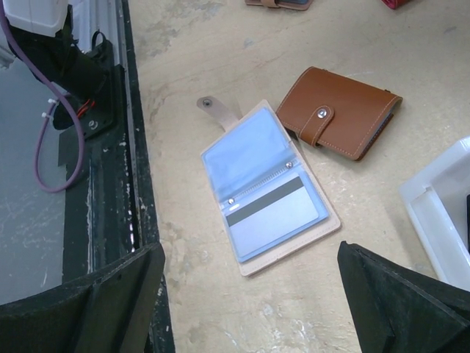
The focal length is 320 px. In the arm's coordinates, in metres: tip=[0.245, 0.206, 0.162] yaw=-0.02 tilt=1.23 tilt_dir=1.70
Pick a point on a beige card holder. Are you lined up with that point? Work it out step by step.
Beige card holder: pixel (209, 104)
Going straight down, the gripper lands at: (323, 271)
Error right in the image ≈ -0.110 m
Error up in the image ≈ 0.188 m
Image right, in the arm's axes = (cos(yaw), sin(yaw)) = (cos(-0.02), sin(-0.02)) = (1.000, -0.020)
Image up, in the arm's axes = (-sin(yaw), cos(yaw)) = (0.020, 1.000)
Move = error right * image right + error up * image up = -0.110 * (1.000, -0.020) + 0.188 * (0.020, 1.000) = (-0.106, 0.190) m
New position = tip + move = (0.245, 0.206) + (-0.106, 0.190) = (0.139, 0.396) m
Length of the move = sqrt((-0.106)^2 + 0.190^2) = 0.218 m
Lined up (within 0.02 m)? 0.218 >= 0.02, so no
